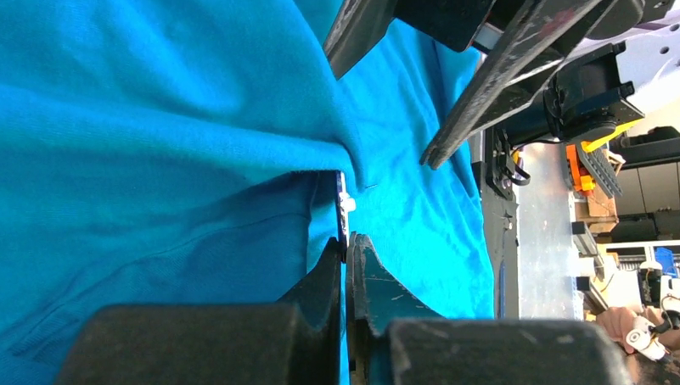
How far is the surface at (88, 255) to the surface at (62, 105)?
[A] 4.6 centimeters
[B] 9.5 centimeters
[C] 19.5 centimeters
[A] 4.6 centimeters
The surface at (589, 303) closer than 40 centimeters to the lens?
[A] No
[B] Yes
[A] No
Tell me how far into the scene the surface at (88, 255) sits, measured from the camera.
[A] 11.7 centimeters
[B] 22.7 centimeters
[A] 11.7 centimeters
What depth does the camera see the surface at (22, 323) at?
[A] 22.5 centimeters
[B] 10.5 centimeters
[B] 10.5 centimeters
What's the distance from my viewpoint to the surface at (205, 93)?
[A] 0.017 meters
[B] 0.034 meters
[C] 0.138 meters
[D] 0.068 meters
[C] 0.138 meters
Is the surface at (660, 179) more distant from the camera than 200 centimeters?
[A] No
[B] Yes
[B] Yes
